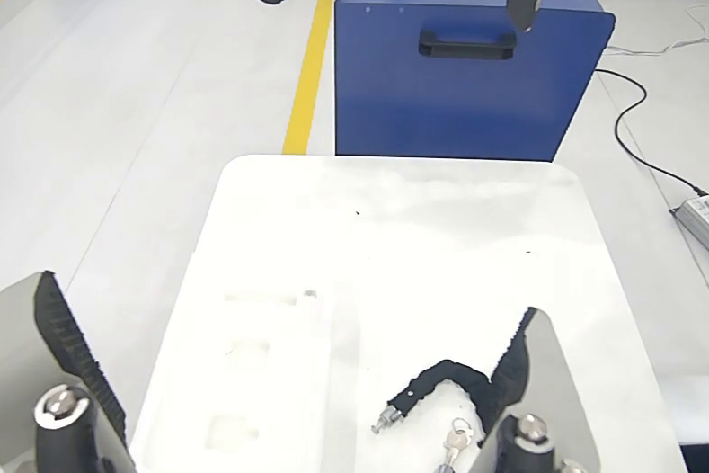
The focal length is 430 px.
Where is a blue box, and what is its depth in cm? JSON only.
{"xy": [414, 91], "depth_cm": 71.3}
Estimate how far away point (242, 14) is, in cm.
246.0
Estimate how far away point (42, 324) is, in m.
0.088
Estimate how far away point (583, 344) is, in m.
0.516
